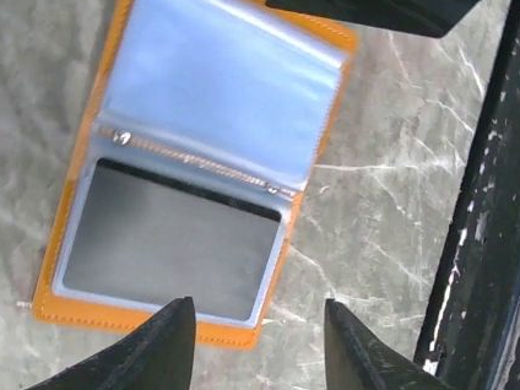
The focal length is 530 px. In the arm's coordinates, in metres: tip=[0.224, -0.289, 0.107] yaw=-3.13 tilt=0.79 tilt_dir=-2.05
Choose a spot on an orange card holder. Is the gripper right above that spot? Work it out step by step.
Orange card holder: pixel (221, 70)
Going straight down, the gripper lands at: (173, 245)
Offset right in the image ~ 0.019 m
Offset up in the image ~ 0.074 m
Image right, in the arm's axes = (cos(yaw), sin(yaw)) = (cos(-3.13), sin(-3.13)) = (-1.000, -0.012)
Image up, in the arm's axes = (-sin(yaw), cos(yaw)) = (0.012, -1.000)
Move = offset right * image right + offset up * image up = 0.019 * (-1.000, -0.012) + 0.074 * (0.012, -1.000) = (-0.018, -0.074) m
New position = tip + move = (0.224, -0.289) + (-0.018, -0.074) = (0.206, -0.363) m
Distance to move = sqrt((-0.018)**2 + (-0.074)**2) = 0.076 m
Lined up (within 0.02 m)? 0.076 >= 0.02, so no
